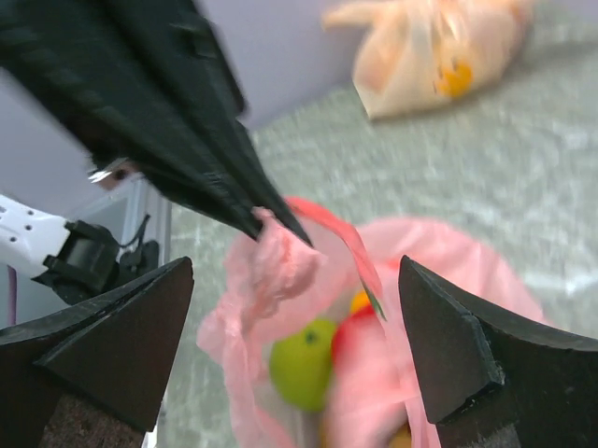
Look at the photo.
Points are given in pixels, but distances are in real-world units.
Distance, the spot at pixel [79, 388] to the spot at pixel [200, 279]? Approximately 45.1 cm.
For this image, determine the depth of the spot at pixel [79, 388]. Approximately 7.8 cm.
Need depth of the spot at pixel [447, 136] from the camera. Approximately 49.4 cm.
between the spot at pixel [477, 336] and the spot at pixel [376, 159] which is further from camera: The spot at pixel [376, 159].
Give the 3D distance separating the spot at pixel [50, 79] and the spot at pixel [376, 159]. Approximately 45.4 cm.
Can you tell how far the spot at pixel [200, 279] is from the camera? Approximately 51.5 cm.
